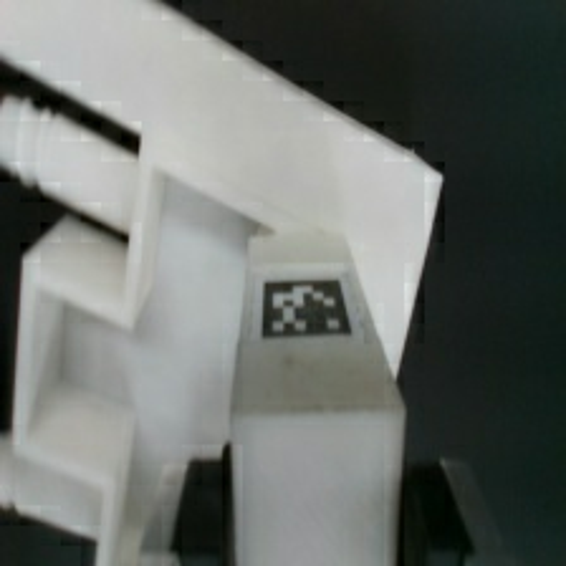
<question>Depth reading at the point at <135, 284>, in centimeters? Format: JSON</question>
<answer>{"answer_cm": 13.0}</answer>
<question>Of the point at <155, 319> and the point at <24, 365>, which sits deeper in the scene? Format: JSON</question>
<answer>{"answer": "point at <155, 319>"}</answer>
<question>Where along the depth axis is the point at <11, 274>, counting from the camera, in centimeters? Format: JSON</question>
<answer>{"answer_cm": 15.3}</answer>
